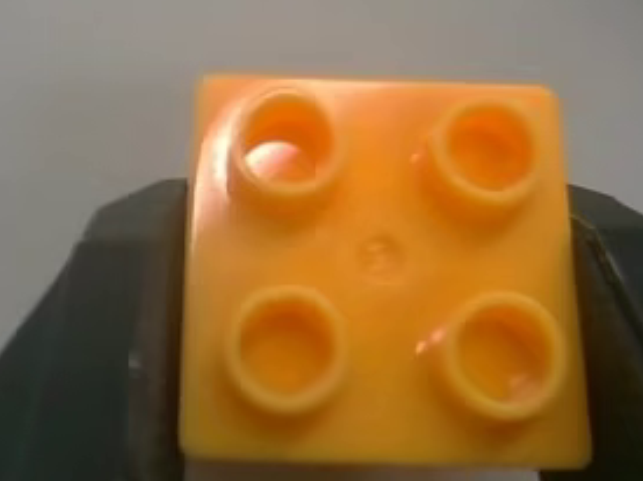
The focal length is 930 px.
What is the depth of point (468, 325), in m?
0.076
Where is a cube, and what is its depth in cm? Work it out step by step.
Position in the image: (382, 272)
Endpoints: (186, 267), (574, 277)
Size in pixels = √((574 - 186)² + (277 - 267)²) = 388 px
Real size ≈ 3.3 cm
Depth = focal length × real size / size in pixels = 930 × 3.3 / 388 = 7.9 cm
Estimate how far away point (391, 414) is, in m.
0.075
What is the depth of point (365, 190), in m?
0.081
